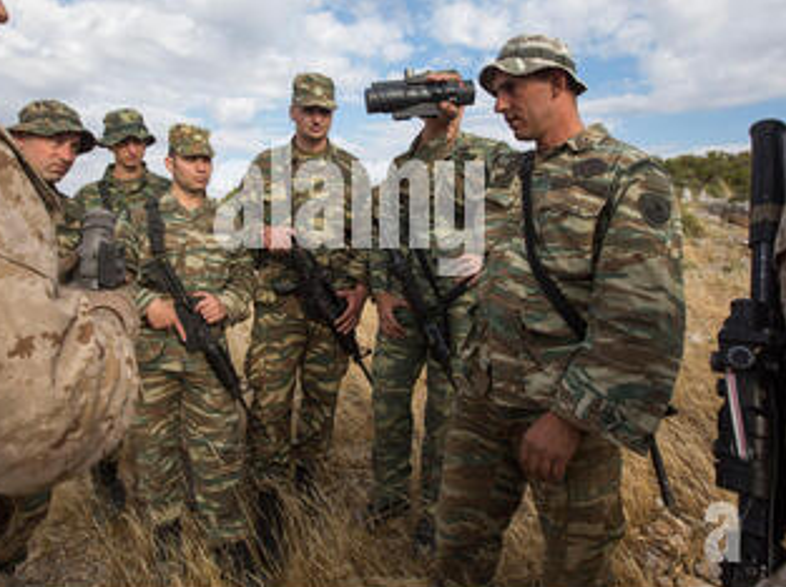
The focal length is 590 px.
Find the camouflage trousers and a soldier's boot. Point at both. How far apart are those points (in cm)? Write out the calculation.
Camouflage trousers: pixel (398, 412), depth ≈ 223.9 cm
Soldier's boot: pixel (269, 528), depth ≈ 220.8 cm
Offset in the image plane ≈ 64.2 cm
Depth offset = 223.9 - 220.8 = 3.1 cm
Total distance = √(offset in the image plane² + depth offset²) = √(64.2² + 3.1²) = 64.3 cm
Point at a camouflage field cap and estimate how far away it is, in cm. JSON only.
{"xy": [533, 58], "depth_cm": 145.4}
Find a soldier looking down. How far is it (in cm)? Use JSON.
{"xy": [558, 332], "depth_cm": 135.4}
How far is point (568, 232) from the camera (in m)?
1.345
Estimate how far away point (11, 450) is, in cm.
80.2
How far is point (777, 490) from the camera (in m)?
0.874
